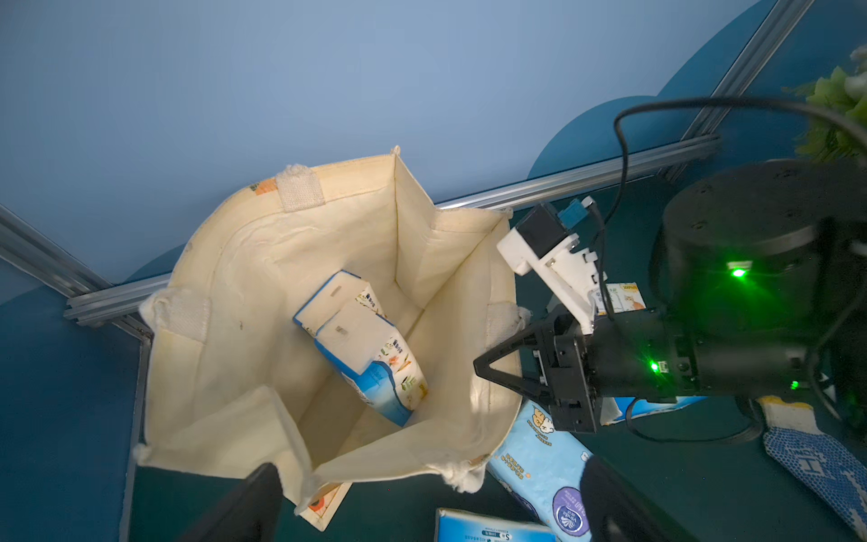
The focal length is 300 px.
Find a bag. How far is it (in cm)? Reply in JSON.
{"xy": [371, 357], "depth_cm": 31.4}
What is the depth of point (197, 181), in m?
0.408
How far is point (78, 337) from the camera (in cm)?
42.7
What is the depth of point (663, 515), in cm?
7.0
